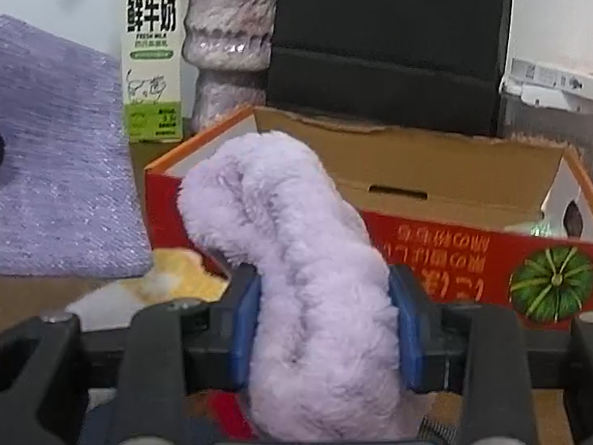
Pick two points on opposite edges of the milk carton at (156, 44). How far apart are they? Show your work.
Real size ≈ 7.3 cm
Edge pixels: (120, 44), (182, 45)
Apparent size = √((182 − 120)² + (45 − 44)²) = 62 px
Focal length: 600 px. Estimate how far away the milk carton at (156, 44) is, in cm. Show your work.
Distance from the camera = focal length × real size / apparent size = 600 × 7.3 / 62 = 70.6 cm
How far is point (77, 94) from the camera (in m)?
0.221
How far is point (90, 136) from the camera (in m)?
0.225
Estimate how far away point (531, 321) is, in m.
0.372
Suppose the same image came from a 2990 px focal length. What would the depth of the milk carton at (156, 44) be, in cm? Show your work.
Distance from the camera = focal length × real size / apparent size = 2990 × 7.3 / 62 = 352.0 cm
